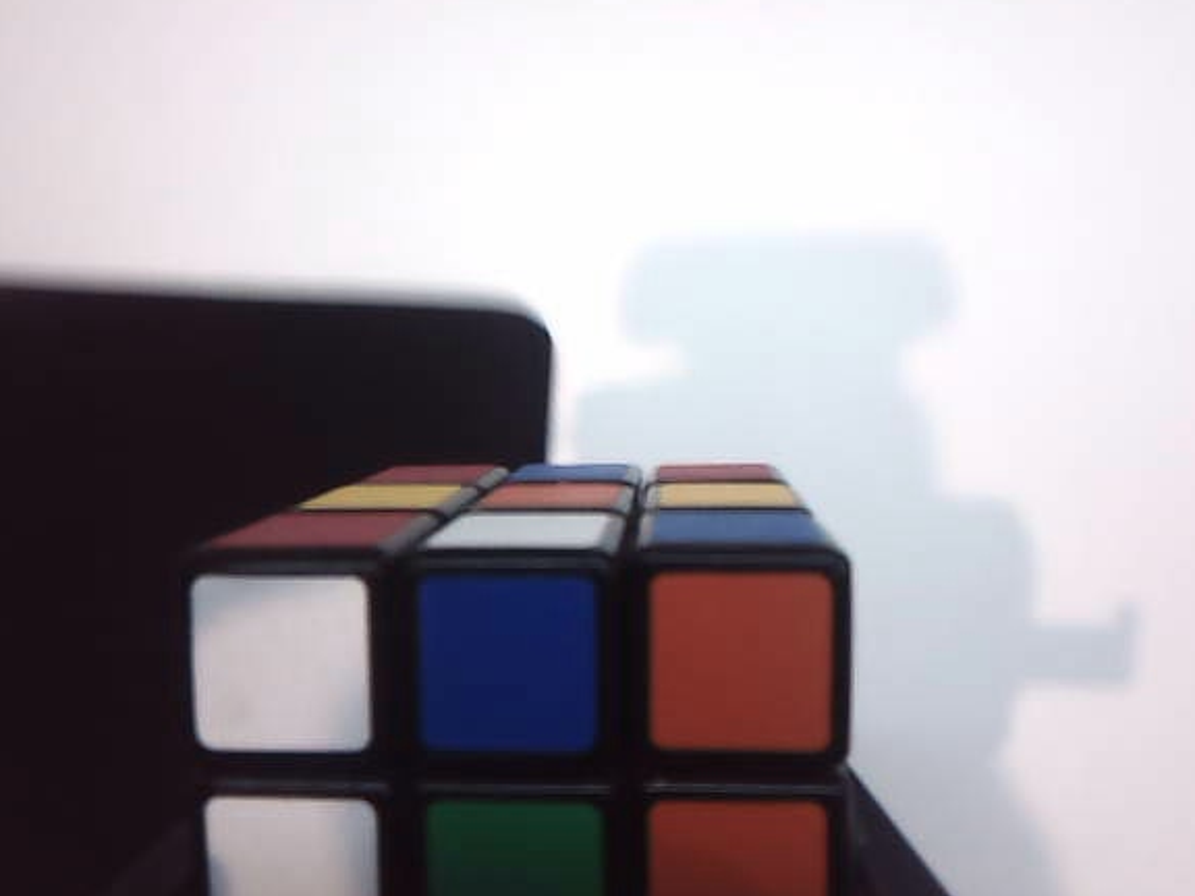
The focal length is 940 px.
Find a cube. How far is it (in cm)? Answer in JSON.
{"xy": [739, 592], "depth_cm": 7.8}
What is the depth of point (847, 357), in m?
0.252
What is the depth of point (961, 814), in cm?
24.5
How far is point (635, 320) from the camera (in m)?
0.257
